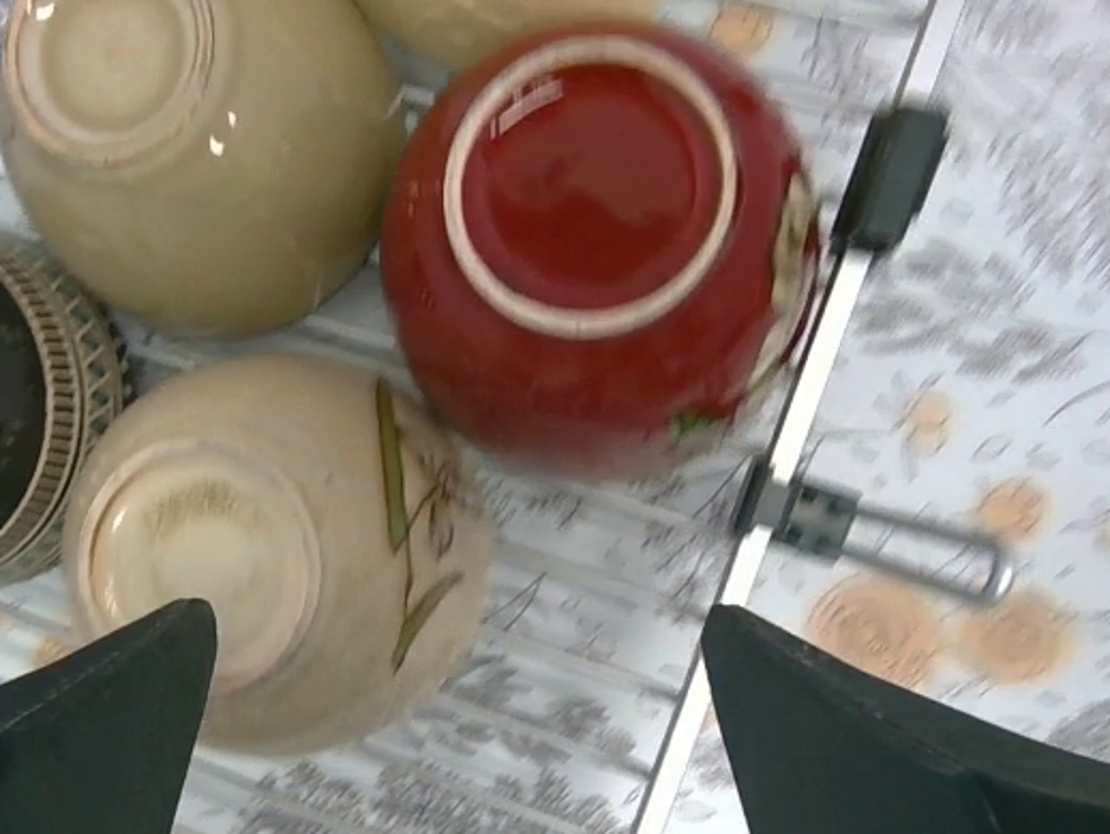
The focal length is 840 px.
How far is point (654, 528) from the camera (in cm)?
27.5
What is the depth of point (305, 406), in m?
0.20
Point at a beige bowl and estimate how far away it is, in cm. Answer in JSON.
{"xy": [275, 487], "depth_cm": 18.6}
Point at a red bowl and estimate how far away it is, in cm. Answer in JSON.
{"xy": [603, 234], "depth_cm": 16.9}
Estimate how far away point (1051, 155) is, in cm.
24.9
